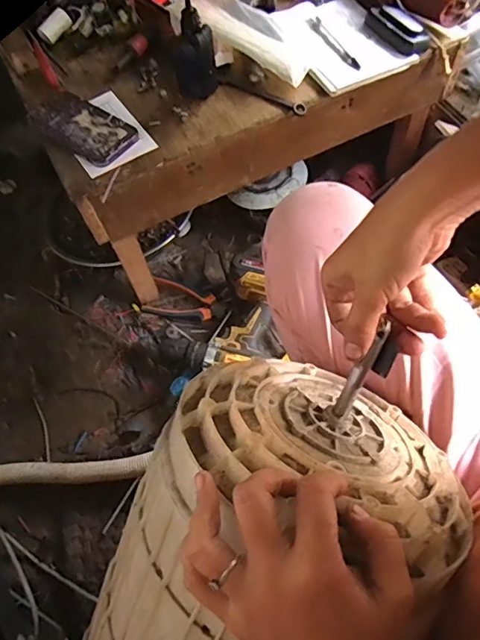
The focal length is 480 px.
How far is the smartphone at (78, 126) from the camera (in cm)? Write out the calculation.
Opposite edges: (40, 106), (123, 153)
Real span across the view ≈ 13.5 cm
Span in pixels = √((123 - 40)² + (153 - 106)²) = 95 px
Distance = focal length × real span / span in pixels = 480 × 13.5 / 95 = 68.2 cm
